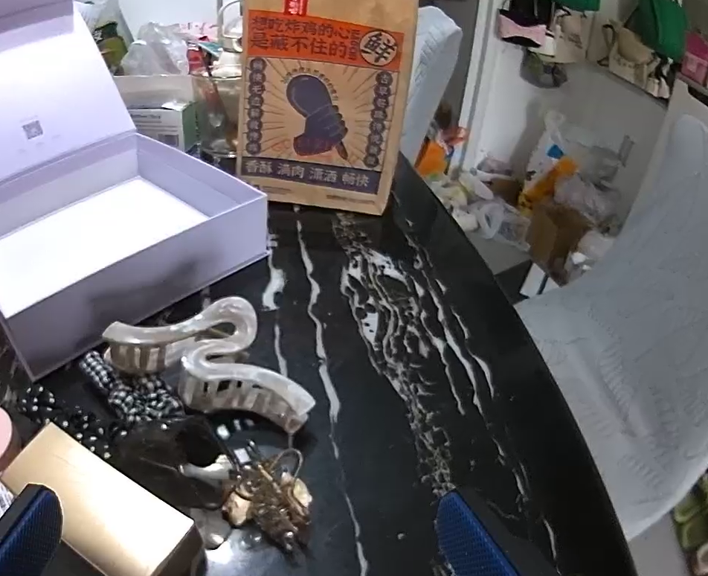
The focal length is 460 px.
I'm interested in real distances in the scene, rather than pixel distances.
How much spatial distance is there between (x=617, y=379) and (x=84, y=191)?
0.84 m

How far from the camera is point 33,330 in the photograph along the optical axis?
23.7cm

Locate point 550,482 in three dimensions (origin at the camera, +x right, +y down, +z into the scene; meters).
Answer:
(0.136, 0.119, 0.263)

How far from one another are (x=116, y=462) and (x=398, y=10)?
1.312 feet

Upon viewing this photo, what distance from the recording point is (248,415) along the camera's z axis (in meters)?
0.27

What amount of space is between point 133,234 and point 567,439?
0.40 metres

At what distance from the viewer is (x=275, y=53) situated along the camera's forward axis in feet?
1.22

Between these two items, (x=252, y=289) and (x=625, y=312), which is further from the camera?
(x=625, y=312)

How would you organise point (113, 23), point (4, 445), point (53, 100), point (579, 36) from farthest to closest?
point (579, 36), point (113, 23), point (53, 100), point (4, 445)

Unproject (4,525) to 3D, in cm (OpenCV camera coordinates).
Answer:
(-7.1, 4.8, 6.4)

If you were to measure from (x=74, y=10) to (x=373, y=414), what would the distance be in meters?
0.56

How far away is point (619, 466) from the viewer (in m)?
0.60

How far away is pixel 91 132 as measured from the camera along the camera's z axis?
1.367 feet

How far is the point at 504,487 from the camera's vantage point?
25.6 cm

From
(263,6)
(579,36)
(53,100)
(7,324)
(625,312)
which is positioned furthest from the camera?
(579,36)

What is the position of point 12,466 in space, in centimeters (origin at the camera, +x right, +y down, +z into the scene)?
(-16.8, 8.6, 16.8)

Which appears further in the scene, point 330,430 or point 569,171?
point 569,171

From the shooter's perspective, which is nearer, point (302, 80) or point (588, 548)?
point (588, 548)

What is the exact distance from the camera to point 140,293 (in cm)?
29.9

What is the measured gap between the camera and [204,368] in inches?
9.22

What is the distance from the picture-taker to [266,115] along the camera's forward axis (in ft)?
1.34

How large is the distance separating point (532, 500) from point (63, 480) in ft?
0.88

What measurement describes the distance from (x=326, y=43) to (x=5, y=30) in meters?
0.37
